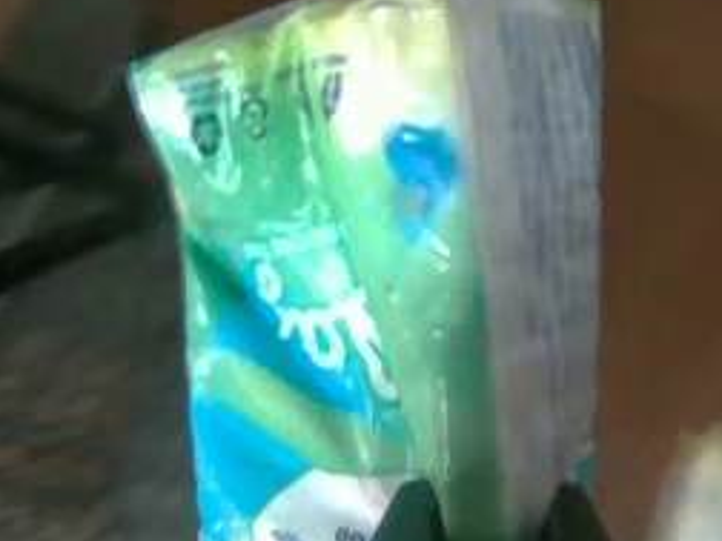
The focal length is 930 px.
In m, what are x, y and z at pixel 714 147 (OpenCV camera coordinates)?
(0.209, -0.072, 0.523)

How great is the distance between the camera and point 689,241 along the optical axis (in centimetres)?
51.2

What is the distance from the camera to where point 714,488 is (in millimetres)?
401

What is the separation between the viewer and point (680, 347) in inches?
19.36

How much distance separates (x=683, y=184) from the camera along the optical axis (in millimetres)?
531

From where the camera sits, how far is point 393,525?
8.4 centimetres

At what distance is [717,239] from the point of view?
49.8 centimetres

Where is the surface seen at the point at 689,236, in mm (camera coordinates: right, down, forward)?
(188, -19, 514)

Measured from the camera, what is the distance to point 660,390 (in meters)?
0.491

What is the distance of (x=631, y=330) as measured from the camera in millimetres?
520

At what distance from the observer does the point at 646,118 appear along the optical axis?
0.572 meters
